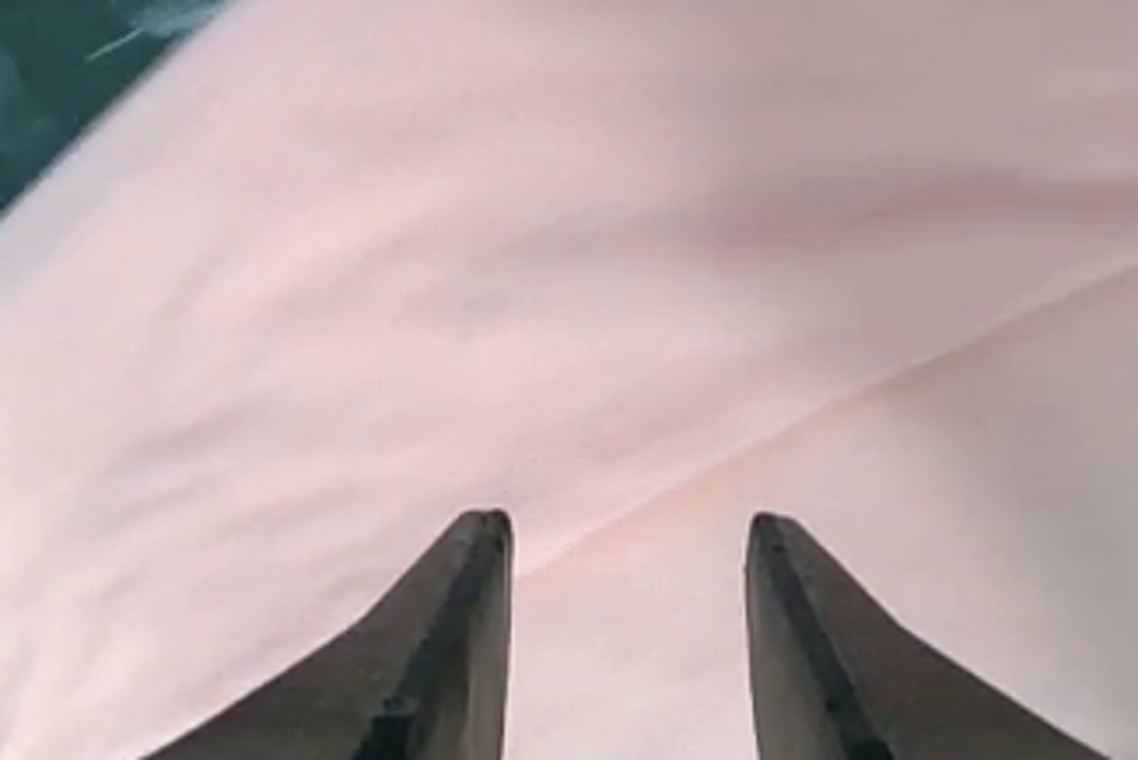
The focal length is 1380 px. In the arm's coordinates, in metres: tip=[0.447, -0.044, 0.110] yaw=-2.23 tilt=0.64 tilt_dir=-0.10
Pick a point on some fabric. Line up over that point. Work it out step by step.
Fabric: at (779, 106)
Where the gripper would land: (846, 295)
Error right in the image ≈ -0.013 m
Error up in the image ≈ 0.032 m
Image right, in the arm's axes = (cos(yaw), sin(yaw)) = (cos(-2.23), sin(-2.23)) = (-0.612, -0.790)
Image up, in the arm's axes = (-sin(yaw), cos(yaw)) = (0.790, -0.612)
Move = error right × image right + error up × image up = -0.013 × (-0.612, -0.790) + 0.032 × (0.790, -0.612) = (0.033, -0.009) m
Goal = tip + move = (0.447, -0.044) + (0.033, -0.009) = (0.480, -0.053) m
Length of the move = √(0.033² + (-0.009)²) = 0.034 m
Lined up to begin with (within 0.02 m)? 0.034 ≥ 0.02, so no
